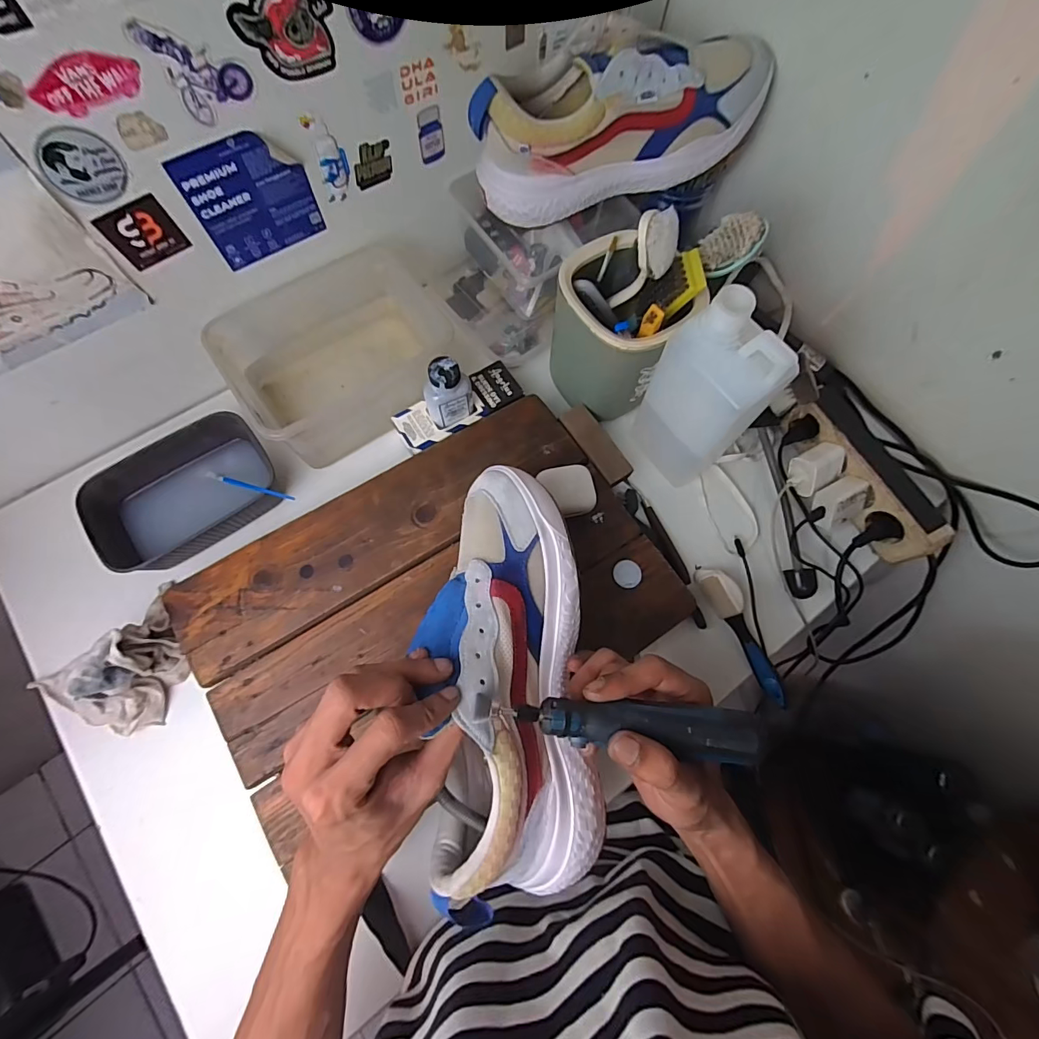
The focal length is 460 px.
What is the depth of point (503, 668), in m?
0.274
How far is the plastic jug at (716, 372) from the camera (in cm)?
42.6
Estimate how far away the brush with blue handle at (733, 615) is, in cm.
45.4
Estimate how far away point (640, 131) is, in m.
0.393
